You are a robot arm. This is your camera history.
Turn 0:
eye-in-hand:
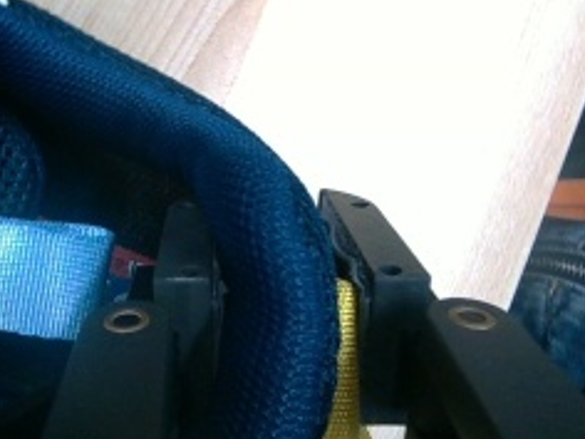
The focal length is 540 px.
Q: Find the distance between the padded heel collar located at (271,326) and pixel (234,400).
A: 12mm.
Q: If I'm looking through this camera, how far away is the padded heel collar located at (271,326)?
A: 78mm.
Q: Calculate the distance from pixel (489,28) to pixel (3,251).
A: 174mm.
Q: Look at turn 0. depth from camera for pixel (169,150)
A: 92mm.
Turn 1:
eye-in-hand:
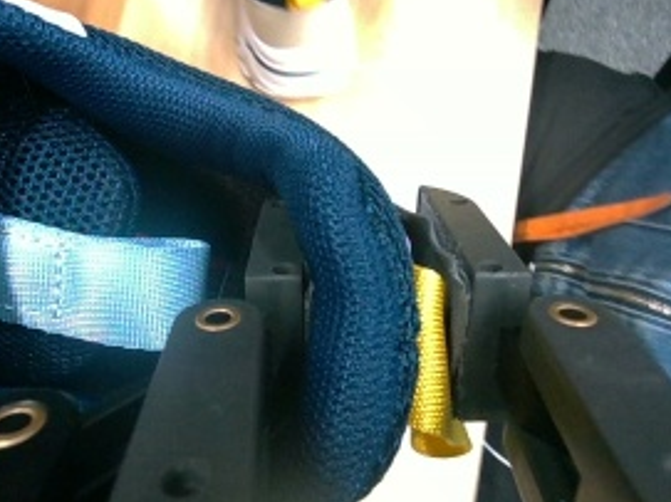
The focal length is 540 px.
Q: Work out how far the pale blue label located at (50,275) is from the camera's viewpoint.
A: 102mm.
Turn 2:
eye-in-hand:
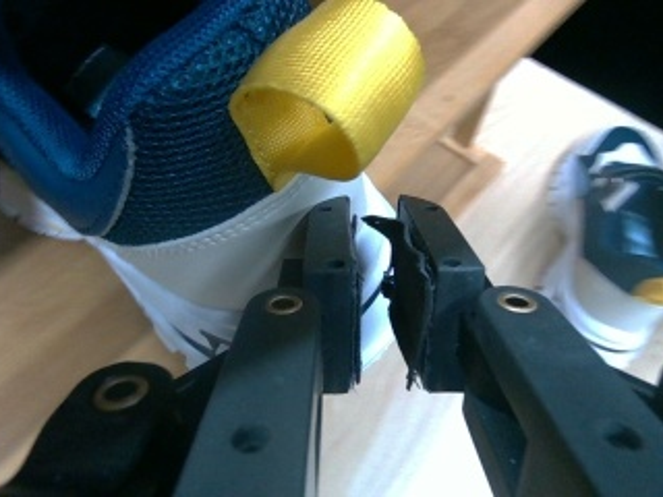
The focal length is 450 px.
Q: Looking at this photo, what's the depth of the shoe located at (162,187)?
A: 107mm.
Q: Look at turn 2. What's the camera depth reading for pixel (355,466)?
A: 306mm.
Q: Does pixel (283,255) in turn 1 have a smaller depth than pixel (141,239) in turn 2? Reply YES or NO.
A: YES.
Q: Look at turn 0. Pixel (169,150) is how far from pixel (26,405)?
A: 47mm.
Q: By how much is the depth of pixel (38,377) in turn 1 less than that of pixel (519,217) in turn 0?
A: 87mm.
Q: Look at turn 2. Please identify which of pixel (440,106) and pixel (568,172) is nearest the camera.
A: Pixel (440,106).
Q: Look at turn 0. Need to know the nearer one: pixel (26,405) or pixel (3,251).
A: Pixel (26,405).
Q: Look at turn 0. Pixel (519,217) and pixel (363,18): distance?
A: 85mm.
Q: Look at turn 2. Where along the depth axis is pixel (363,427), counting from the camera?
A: 318mm.
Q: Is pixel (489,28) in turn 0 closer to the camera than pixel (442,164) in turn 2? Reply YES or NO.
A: YES.
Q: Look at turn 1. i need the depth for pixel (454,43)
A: 397mm.
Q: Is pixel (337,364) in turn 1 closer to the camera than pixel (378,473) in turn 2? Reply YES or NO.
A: YES.
